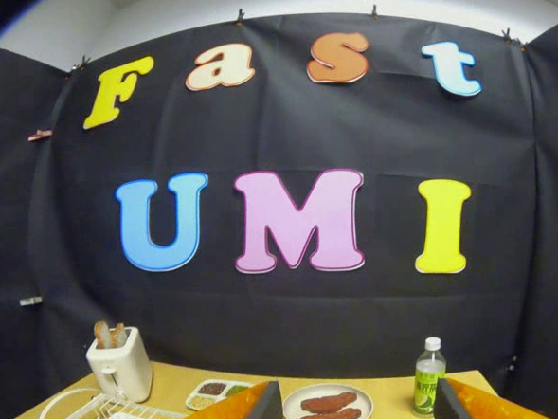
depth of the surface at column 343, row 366 About 76.4 cm.
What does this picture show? A wooden-coloured table with a white toaster, a plate of food, a small tray and a bottle stands in front of a black cloth backdrop with colourful letters spelling "Fast UMI", with orange and dark gripper fingers at the bottom edge.
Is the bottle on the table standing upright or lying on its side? Standing upright
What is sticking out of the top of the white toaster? Slices of bread
